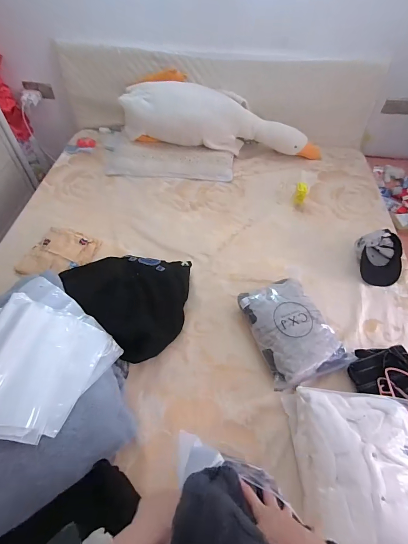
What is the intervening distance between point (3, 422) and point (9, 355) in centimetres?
15.8

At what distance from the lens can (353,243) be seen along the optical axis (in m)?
1.317

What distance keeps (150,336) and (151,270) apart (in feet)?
0.842

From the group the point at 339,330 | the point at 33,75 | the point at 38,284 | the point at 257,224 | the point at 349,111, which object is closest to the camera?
the point at 38,284

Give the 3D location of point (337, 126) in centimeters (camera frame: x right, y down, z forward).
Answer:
(79.7, -86.6, 177.1)

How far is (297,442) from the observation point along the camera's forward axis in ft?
2.862

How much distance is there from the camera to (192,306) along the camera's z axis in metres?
1.146

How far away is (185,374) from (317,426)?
0.415 meters

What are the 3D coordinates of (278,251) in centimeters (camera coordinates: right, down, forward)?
(35.1, -9.5, 139.7)

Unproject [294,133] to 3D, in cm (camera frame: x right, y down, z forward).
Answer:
(49.9, -76.6, 164.4)

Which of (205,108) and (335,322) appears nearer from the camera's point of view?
(335,322)

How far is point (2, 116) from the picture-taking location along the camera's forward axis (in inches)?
67.40

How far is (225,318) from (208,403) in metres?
0.303

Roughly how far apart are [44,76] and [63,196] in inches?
40.01

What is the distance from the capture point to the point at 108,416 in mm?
839

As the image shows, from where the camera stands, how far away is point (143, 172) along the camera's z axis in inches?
61.46

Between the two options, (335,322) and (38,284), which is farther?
(335,322)

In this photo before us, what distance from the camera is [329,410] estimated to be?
804 millimetres

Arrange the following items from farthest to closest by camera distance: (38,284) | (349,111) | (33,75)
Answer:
1. (33,75)
2. (349,111)
3. (38,284)

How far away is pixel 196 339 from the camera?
106.1cm

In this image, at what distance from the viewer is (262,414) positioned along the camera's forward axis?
0.935 meters

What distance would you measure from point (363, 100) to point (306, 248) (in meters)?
0.949

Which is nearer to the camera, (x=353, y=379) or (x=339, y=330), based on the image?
(x=353, y=379)
